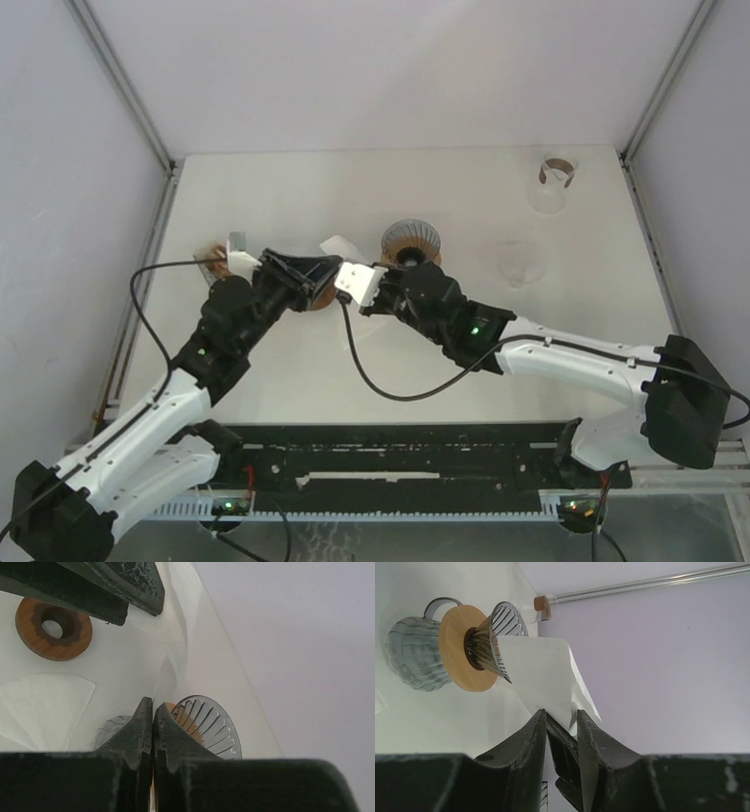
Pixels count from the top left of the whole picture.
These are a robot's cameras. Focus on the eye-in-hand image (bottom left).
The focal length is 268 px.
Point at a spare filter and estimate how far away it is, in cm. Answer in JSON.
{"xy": [37, 709], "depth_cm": 32.8}
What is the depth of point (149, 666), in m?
0.47
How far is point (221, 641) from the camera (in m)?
0.63
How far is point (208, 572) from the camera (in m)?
0.64
